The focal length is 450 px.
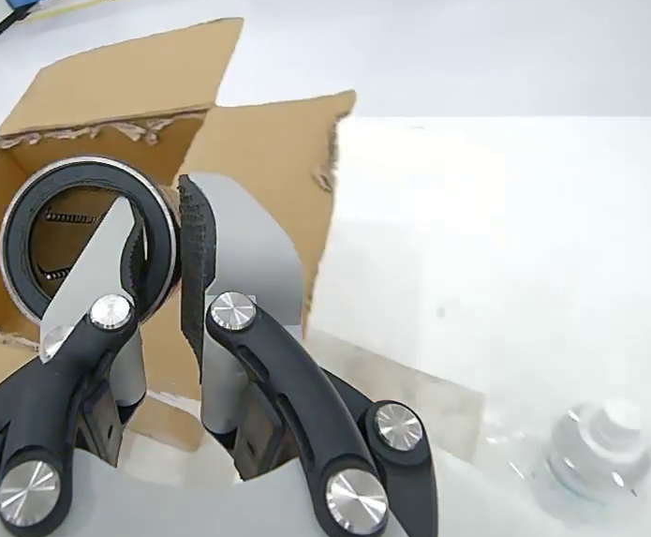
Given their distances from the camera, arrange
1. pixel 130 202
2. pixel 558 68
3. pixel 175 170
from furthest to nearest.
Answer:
pixel 558 68 > pixel 175 170 > pixel 130 202

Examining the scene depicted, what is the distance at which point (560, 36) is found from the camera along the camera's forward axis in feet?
5.147

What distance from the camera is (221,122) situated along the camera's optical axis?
351mm

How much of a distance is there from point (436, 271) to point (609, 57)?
1.452m

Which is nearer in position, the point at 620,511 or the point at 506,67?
the point at 620,511

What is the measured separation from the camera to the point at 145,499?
0.061 meters

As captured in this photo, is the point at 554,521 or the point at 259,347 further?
the point at 554,521

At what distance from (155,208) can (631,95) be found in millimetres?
1602

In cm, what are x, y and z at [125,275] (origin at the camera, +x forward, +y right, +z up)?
(9.4, -4.4, -0.3)

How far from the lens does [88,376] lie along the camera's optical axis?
7.4cm

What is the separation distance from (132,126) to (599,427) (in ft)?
1.269

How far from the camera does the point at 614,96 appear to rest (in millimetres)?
1374

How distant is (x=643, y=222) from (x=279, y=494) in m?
0.420

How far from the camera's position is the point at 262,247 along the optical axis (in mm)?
100

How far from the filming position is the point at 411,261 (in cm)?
42.8

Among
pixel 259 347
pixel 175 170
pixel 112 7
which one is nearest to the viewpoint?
pixel 259 347

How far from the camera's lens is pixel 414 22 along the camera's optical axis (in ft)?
6.029

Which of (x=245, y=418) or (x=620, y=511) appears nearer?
(x=245, y=418)

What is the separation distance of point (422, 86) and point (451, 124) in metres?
1.215

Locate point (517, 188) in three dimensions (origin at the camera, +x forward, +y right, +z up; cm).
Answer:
(44.2, 17.0, 7.1)

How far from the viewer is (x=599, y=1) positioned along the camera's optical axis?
1.620m

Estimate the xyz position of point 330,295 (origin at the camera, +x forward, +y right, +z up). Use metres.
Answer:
(0.429, 0.001, -0.027)

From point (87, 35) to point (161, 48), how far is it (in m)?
3.204
